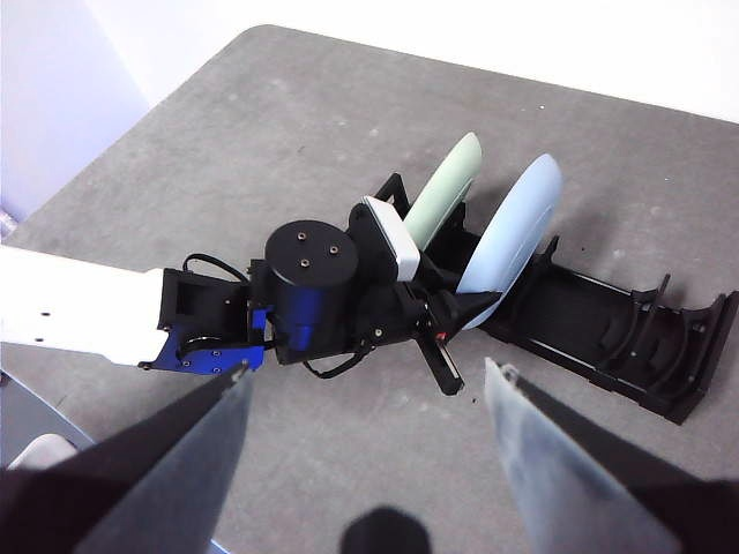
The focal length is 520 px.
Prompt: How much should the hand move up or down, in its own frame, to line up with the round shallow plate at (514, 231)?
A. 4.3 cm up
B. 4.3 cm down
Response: B.

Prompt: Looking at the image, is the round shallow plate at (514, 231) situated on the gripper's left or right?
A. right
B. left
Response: A.

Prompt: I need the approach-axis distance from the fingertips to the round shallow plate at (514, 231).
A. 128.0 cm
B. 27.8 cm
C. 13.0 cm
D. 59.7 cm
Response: B.

